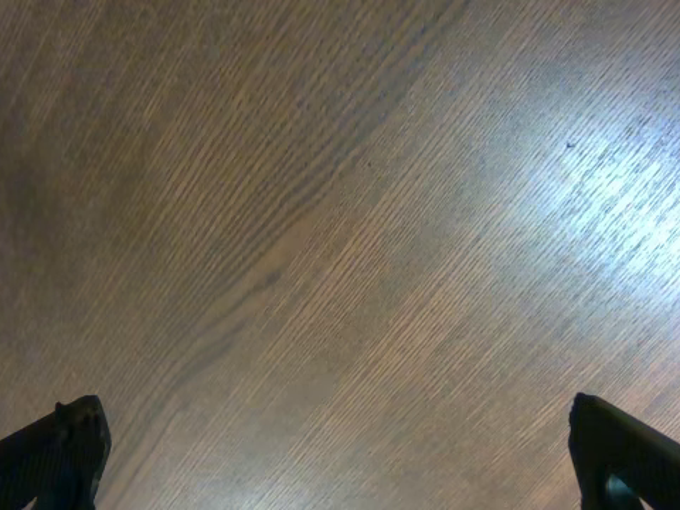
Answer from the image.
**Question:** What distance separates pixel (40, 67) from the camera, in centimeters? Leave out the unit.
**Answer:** 20.4

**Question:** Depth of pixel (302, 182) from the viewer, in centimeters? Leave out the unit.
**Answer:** 22.8

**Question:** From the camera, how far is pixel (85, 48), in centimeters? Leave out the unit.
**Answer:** 20.3

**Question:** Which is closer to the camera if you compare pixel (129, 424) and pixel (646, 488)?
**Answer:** pixel (646, 488)

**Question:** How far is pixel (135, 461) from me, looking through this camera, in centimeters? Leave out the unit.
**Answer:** 27.4

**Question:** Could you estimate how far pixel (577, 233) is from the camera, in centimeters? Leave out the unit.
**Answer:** 24.5

